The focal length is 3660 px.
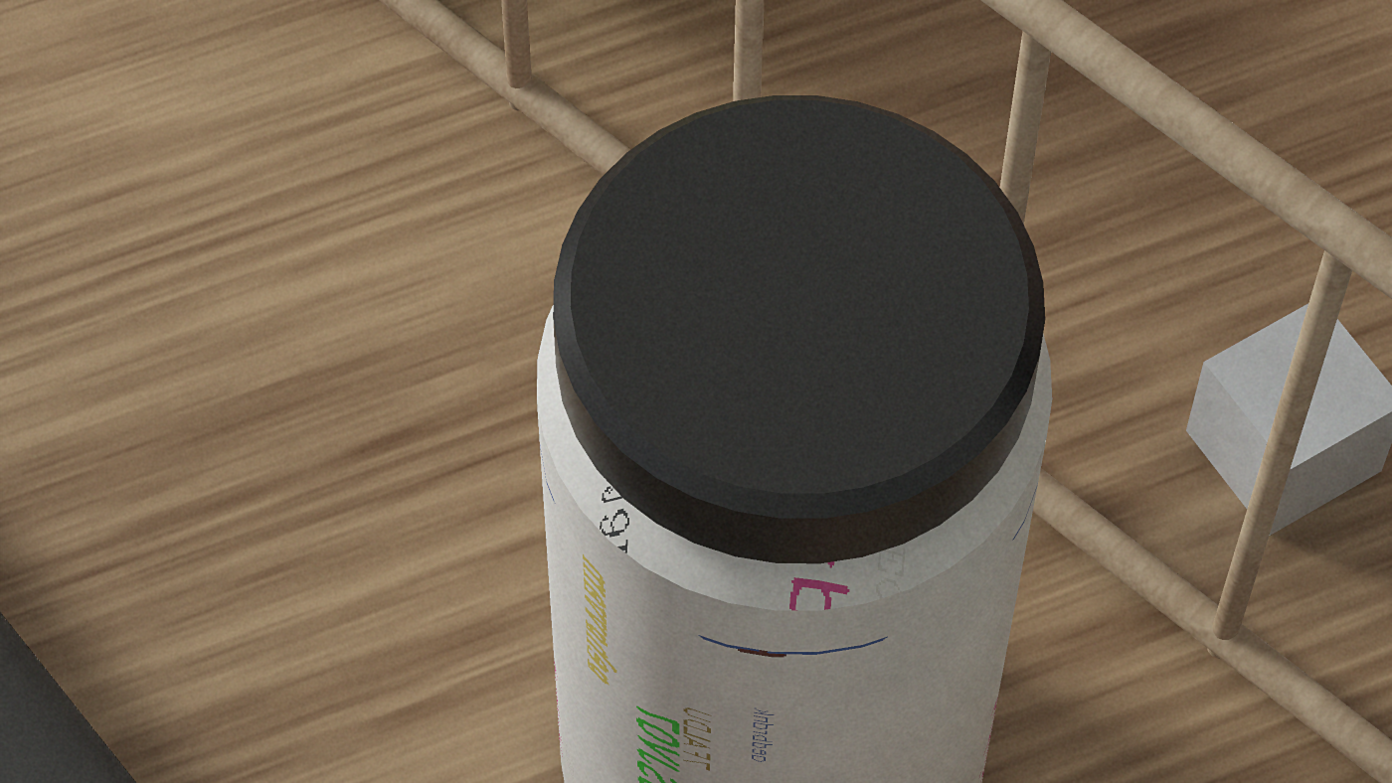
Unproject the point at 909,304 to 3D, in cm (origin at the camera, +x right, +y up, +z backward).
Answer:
(2.4, 1.0, -40.7)

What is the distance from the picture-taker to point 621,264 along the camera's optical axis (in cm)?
41.0

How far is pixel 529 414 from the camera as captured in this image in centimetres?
55.1

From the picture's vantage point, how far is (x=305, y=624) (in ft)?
1.752

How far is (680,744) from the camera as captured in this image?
451 millimetres

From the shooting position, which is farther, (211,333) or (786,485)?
(211,333)

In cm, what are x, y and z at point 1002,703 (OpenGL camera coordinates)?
(4.4, -4.5, -52.9)

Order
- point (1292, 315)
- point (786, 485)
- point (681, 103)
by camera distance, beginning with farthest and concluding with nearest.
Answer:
point (681, 103)
point (1292, 315)
point (786, 485)

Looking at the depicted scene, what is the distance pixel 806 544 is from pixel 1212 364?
0.146 m

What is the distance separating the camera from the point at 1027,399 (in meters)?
0.409

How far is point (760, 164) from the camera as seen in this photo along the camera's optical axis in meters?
0.416

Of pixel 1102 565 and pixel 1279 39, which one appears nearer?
pixel 1102 565

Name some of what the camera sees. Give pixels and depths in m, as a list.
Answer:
- cube (1330, 430): 0.527 m

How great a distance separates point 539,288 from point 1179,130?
0.149 metres

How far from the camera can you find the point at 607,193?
414 millimetres

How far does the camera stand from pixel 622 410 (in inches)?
15.77

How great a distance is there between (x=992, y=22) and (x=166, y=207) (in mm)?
135

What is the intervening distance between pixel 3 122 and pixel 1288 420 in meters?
0.218
